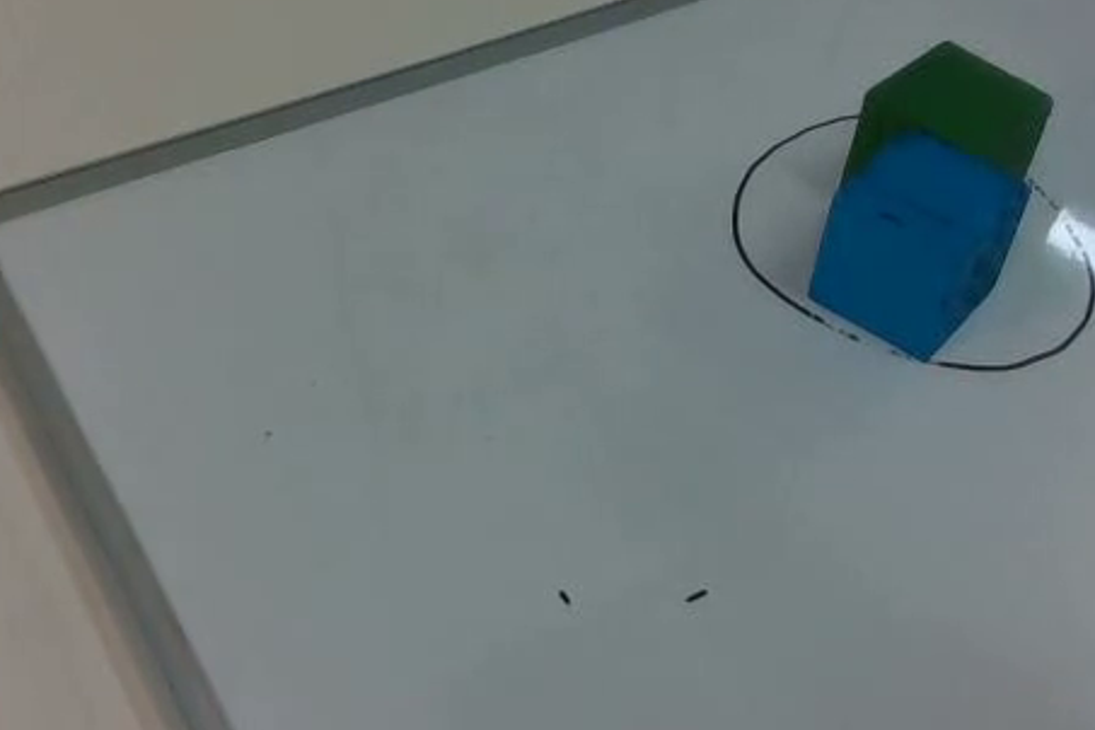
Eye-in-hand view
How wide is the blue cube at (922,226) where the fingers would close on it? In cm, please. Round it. 7cm
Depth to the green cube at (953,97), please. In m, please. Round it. 0.53m
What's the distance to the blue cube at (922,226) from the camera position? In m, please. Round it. 0.49m
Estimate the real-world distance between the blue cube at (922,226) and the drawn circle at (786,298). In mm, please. 63mm
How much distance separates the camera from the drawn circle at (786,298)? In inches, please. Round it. 21in
